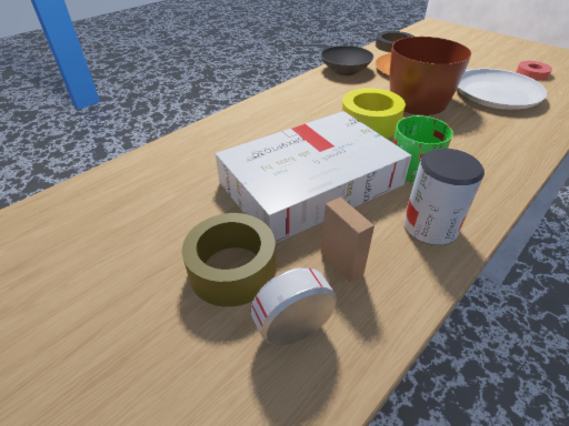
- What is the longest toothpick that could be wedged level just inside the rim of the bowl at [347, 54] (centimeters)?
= 12.2
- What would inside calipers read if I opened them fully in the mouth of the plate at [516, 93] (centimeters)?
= 17.4
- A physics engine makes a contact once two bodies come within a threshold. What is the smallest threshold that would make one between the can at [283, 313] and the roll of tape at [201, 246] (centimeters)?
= 3.5
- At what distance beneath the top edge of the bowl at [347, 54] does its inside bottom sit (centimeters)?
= 3.3
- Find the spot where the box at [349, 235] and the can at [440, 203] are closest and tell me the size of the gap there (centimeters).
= 9.7
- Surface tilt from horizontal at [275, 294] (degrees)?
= 30
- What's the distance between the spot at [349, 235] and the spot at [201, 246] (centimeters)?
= 18.0
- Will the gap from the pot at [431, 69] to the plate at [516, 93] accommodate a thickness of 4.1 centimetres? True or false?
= false
